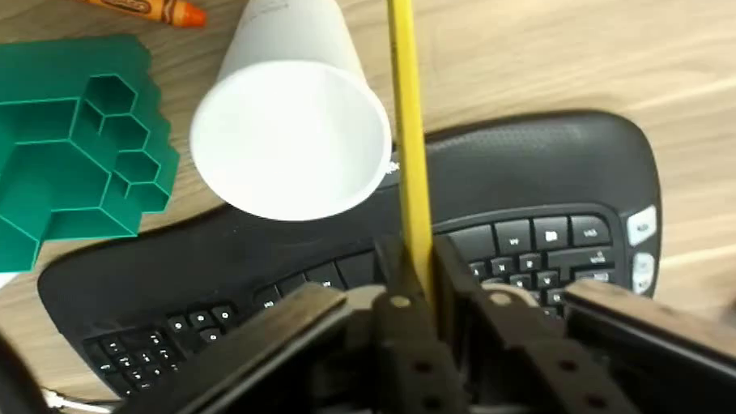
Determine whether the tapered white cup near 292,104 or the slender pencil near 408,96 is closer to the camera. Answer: The slender pencil.
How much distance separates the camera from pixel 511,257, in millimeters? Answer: 423mm.
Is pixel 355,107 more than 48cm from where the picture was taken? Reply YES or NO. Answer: NO.
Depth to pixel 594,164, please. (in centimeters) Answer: 38.9cm.
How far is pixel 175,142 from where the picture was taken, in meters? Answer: 0.379m.
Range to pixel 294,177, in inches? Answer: 10.5in.
